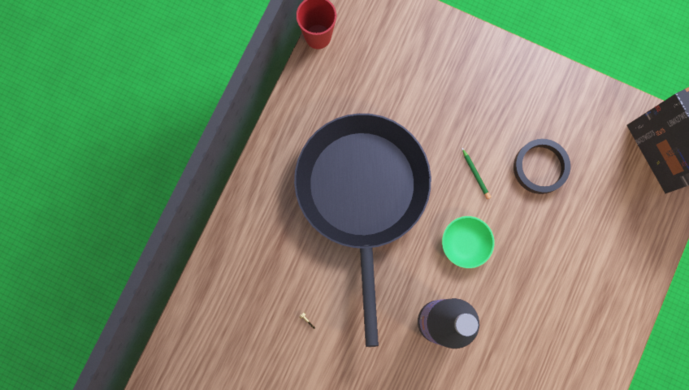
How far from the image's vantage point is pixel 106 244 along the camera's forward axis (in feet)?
7.064

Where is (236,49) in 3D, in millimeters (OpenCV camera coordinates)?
(-313, -421, 2239)

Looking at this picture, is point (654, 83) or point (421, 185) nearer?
point (421, 185)

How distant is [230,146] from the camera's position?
4.719 ft

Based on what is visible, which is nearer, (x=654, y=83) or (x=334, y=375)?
(x=334, y=375)

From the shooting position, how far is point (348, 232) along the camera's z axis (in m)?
1.374

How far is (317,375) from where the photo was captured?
1.341 metres

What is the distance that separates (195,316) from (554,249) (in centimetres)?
64.8

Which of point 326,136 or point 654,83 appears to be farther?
point 654,83

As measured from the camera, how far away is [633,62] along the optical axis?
224.2 cm

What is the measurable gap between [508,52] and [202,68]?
1.077 meters

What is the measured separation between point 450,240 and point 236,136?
44.2 cm

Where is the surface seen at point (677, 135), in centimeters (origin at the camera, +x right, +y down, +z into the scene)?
(54.3, -9.7, 125.8)

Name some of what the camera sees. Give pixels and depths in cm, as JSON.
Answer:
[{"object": "bottle", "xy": [448, 322], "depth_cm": 112.2}, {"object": "pen", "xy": [476, 175], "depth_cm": 138.6}]

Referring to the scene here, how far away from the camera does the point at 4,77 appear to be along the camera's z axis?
2222 mm

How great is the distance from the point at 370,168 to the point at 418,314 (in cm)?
27.3

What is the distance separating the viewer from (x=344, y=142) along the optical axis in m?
1.399

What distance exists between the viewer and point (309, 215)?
134.7 centimetres
